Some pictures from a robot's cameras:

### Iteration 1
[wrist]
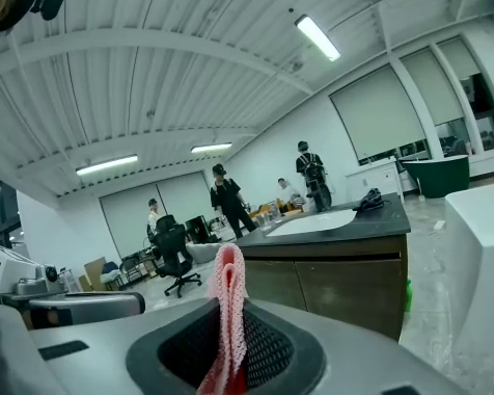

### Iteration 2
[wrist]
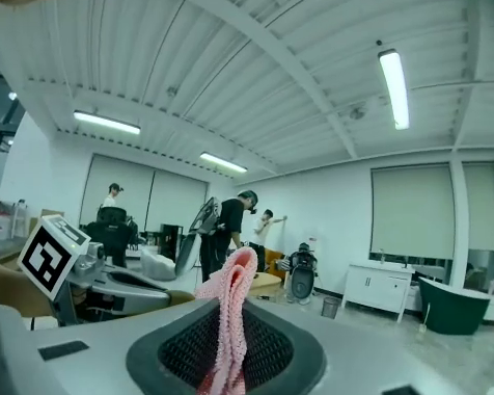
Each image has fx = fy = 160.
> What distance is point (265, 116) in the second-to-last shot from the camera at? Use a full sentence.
As far as I can tell, point (265, 116) in the second-to-last shot is 13.4 ft from the camera.
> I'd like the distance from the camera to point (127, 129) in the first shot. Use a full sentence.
From where the picture was taken, point (127, 129) in the first shot is about 7.3 ft away.
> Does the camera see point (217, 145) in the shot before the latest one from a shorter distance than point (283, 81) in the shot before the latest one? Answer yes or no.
no
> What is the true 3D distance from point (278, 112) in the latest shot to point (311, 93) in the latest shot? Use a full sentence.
The 3D distance between point (278, 112) in the latest shot and point (311, 93) in the latest shot comes to 2.3 ft.
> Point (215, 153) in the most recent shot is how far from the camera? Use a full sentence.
The range from the camera to point (215, 153) in the most recent shot is 12.6 ft.
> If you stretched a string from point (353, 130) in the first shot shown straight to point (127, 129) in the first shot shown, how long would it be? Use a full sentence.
The direct distance between point (353, 130) in the first shot shown and point (127, 129) in the first shot shown works out to 14.8 ft.
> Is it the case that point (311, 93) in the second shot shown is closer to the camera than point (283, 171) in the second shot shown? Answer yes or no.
yes
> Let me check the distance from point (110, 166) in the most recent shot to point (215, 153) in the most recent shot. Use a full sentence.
The vector from point (110, 166) in the most recent shot to point (215, 153) in the most recent shot has a length of 9.2 ft.
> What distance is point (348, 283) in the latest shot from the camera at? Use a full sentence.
As far as I can tell, point (348, 283) in the latest shot is 6.9 ft from the camera.
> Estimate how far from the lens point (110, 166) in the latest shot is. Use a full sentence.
The depth of point (110, 166) in the latest shot is 10.6 ft.
